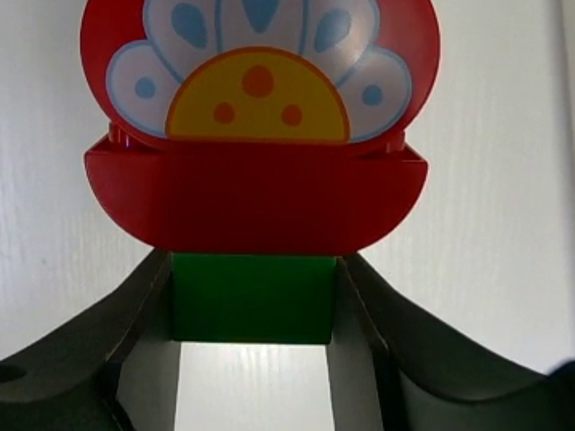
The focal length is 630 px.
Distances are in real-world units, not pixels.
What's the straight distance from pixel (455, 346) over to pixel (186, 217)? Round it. 0.05 m
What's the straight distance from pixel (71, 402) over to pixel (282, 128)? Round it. 0.06 m
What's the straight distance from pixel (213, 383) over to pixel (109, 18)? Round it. 0.23 m
